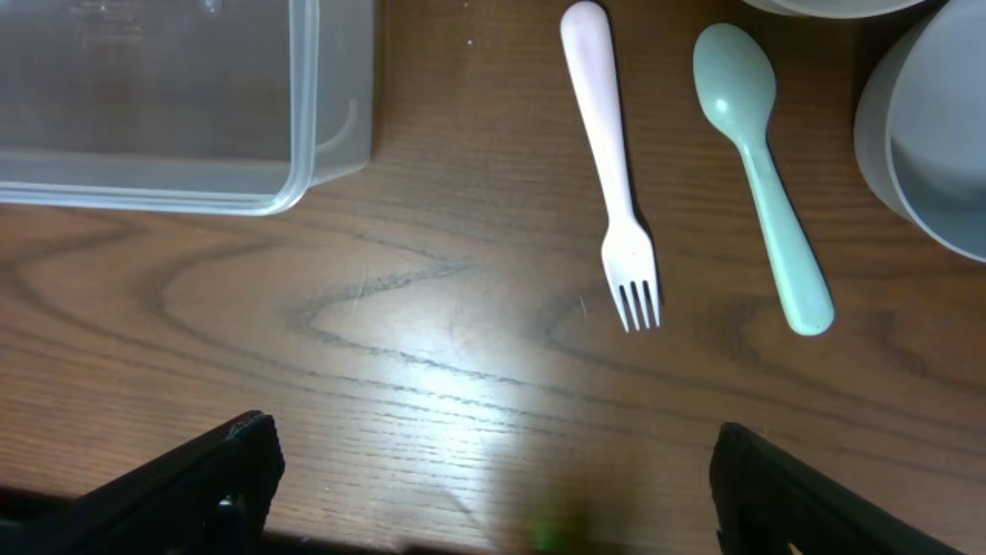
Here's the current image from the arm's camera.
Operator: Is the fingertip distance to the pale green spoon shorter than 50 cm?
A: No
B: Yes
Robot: B: Yes
